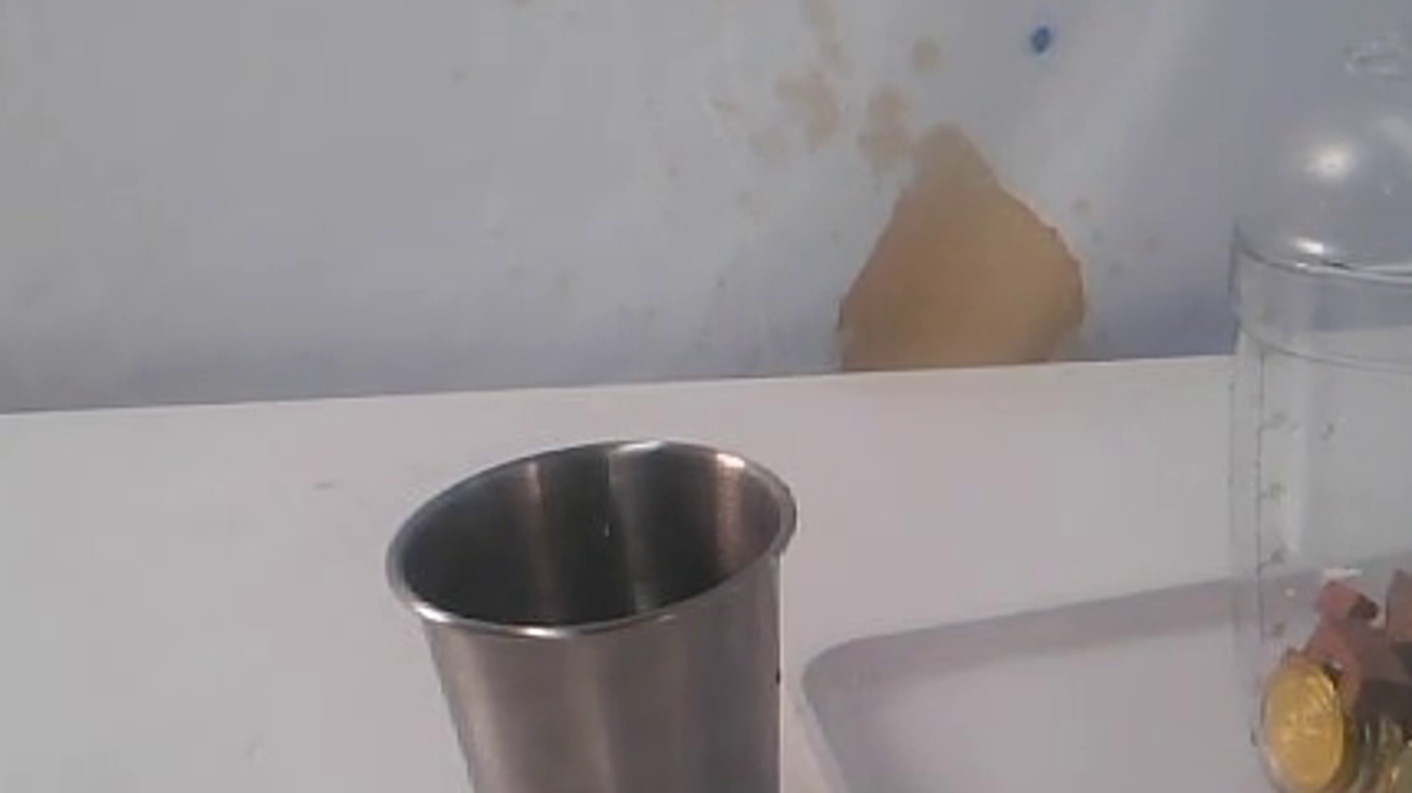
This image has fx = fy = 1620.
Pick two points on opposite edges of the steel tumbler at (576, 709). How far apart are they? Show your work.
Physical size ≈ 7.0 cm
Opposite edges: (462, 750), (779, 638)
Size in the image = √((779 - 462)² + (750 - 638)²) = 336 px
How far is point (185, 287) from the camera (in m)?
0.730
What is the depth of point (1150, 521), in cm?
56.5
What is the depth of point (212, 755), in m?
0.476
